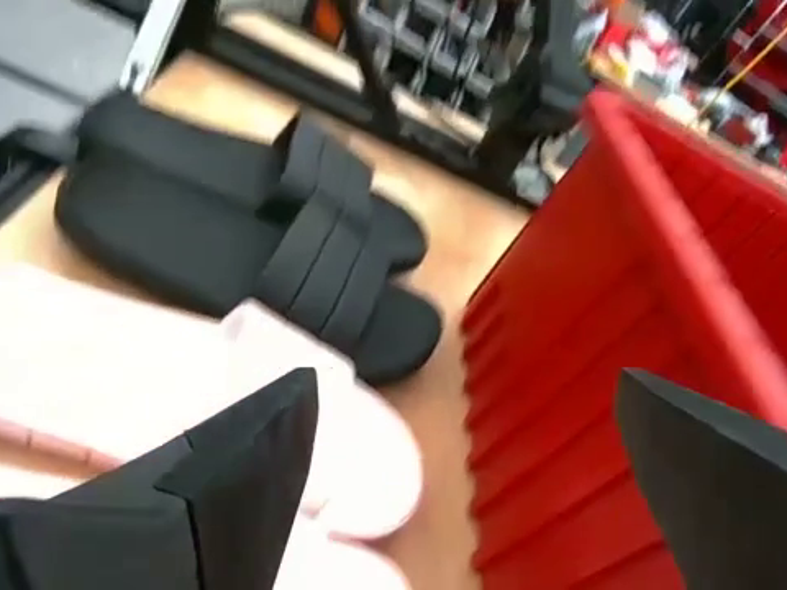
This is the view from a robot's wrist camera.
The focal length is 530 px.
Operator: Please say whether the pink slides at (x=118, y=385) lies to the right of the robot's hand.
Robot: Nope
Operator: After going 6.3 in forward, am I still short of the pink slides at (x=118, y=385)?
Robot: Nope
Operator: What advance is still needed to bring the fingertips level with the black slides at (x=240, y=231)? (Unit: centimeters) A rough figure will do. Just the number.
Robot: 25
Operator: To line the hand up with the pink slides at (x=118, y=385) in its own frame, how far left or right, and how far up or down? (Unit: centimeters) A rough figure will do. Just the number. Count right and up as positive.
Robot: (-15, -7)
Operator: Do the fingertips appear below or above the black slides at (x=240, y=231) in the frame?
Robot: Below
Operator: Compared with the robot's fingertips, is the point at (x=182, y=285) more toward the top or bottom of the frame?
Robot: Top
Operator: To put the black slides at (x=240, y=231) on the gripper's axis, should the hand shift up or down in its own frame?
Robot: down
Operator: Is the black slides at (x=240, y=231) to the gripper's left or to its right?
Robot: left
